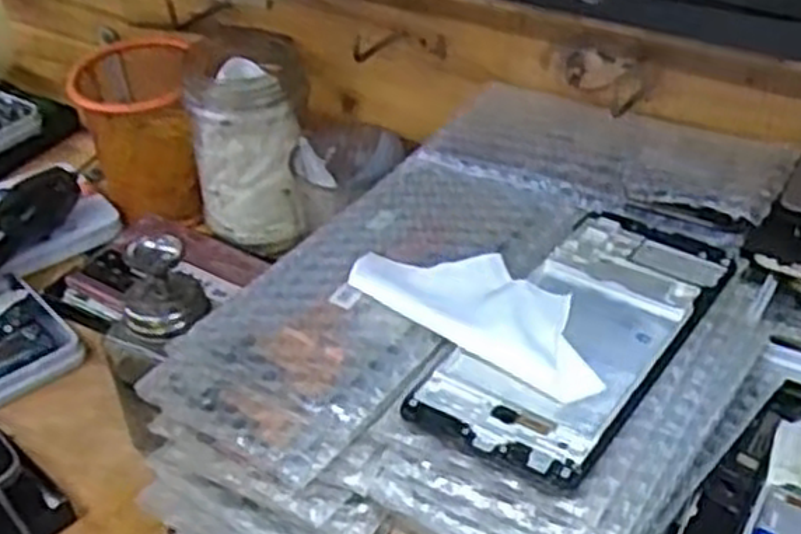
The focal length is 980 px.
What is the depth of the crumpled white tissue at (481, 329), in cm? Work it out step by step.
Opposite edges: (368, 253), (605, 388)
Real size ≈ 10.9 cm
Size in the image = √((605 - 368)² + (388 - 253)²) = 273 px
Depth = focal length × real size / size in the image = 980 × 10.9 / 273 = 39.1 cm
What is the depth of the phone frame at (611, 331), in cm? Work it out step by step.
Opposite edges: (649, 228), (479, 455)
Real size ≈ 11.1 cm
Size in the image = √((649 - 479)² + (455 - 228)²) = 284 px
Depth = focal length × real size / size in the image = 980 × 11.1 / 284 = 38.3 cm
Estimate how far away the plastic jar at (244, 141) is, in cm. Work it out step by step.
Opposite edges: (247, 28), (247, 251)
Real size ≈ 14.2 cm
Size in the image = 251 - 28 = 223 px
Depth = focal length × real size / size in the image = 980 × 14.2 / 223 = 62.4 cm
